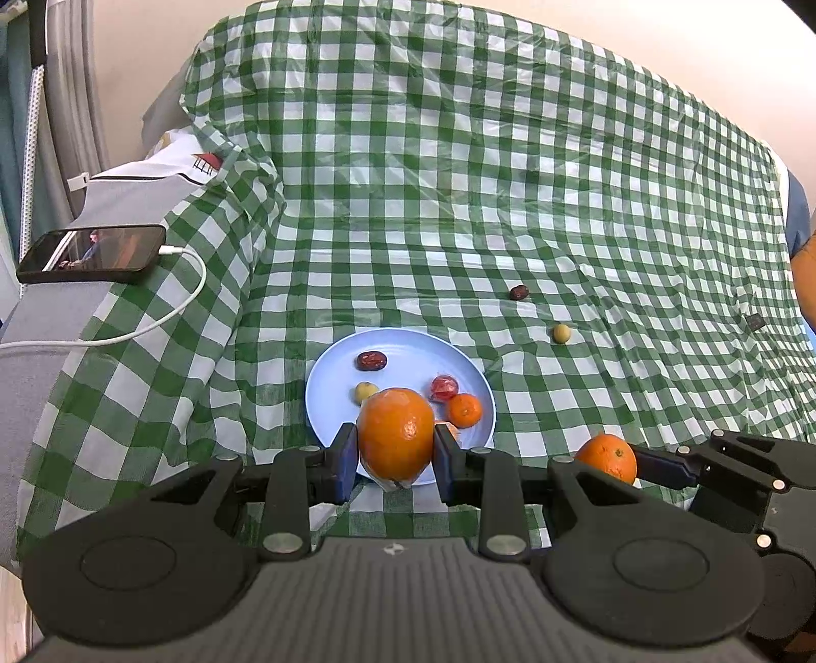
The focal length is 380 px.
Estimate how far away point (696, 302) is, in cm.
62.3
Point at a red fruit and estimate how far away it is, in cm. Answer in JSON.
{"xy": [443, 387], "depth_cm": 39.5}
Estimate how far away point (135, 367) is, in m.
0.239
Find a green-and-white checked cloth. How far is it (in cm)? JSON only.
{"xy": [421, 159], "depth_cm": 61.0}
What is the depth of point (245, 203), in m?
0.457
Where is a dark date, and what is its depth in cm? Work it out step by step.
Position in the image: (372, 360)
Opposite edges: (355, 361), (386, 361)
Size in pixels = 386 − 355 = 31 px
Real size ≈ 3.4 cm
Depth = focal length × real size ÷ size in pixels = 380 × 3.4 ÷ 31 = 41.7 cm
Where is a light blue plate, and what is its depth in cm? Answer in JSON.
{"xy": [417, 357], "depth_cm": 44.6}
